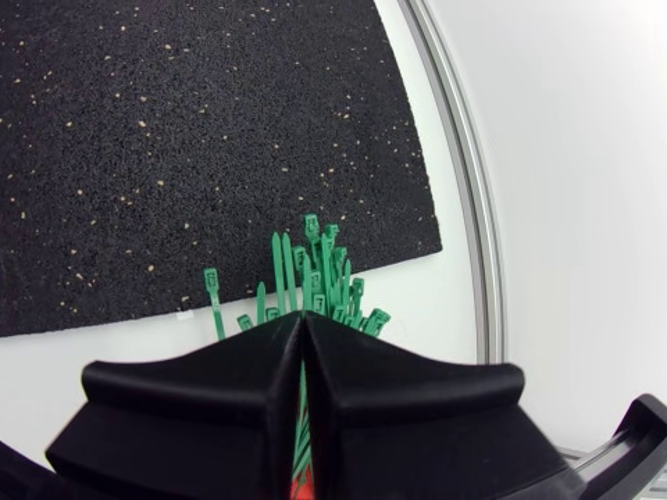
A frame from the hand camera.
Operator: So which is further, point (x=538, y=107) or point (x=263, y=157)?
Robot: Point (x=538, y=107) is farther.
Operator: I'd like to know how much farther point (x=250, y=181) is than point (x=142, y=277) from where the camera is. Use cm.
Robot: Point (x=250, y=181) is 5.2 cm farther back.
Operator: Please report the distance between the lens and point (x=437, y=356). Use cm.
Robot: 39.8 cm.
